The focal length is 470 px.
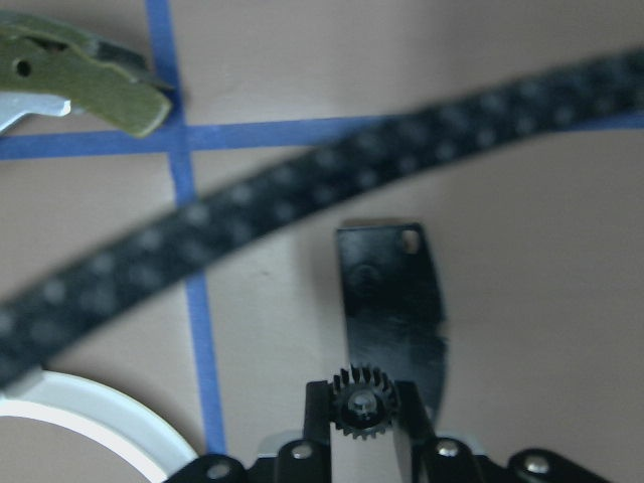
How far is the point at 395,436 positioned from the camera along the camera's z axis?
0.122m

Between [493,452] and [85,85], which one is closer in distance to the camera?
[85,85]

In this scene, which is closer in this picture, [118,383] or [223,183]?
[223,183]

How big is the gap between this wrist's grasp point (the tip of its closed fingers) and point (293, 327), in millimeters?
57

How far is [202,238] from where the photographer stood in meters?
0.200

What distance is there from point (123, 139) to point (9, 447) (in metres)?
0.171

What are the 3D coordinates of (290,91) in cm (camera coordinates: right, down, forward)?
(-1.4, -6.0, 18.5)

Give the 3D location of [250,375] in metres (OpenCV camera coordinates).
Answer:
(-0.034, 0.061, 0.213)

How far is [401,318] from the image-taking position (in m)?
0.189

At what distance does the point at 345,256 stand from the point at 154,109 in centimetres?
9.1

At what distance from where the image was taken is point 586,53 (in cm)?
17.1

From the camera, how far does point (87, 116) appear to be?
0.642 ft

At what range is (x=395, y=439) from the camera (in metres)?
0.122

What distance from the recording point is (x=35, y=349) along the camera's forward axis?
20.3 centimetres

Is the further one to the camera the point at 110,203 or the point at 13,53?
the point at 110,203

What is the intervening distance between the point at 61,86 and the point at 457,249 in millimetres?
164

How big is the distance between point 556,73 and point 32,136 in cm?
21.4

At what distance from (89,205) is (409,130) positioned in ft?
0.460

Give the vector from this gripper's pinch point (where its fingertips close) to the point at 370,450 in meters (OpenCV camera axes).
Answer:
(0.009, 0.037, 0.053)

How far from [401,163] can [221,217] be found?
0.078m

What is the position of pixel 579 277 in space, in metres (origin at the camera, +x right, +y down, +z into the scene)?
(0.103, 0.014, 0.189)

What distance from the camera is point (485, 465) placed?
105mm

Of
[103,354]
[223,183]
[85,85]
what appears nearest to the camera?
[85,85]

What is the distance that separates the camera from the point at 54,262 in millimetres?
212

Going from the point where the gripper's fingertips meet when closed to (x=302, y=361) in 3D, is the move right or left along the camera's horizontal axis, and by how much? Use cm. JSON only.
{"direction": "left", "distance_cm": 2.2}

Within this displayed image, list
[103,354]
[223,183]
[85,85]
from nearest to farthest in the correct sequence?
[85,85]
[223,183]
[103,354]

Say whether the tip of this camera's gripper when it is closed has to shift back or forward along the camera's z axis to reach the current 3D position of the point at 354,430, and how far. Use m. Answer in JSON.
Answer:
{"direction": "back", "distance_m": 0.025}
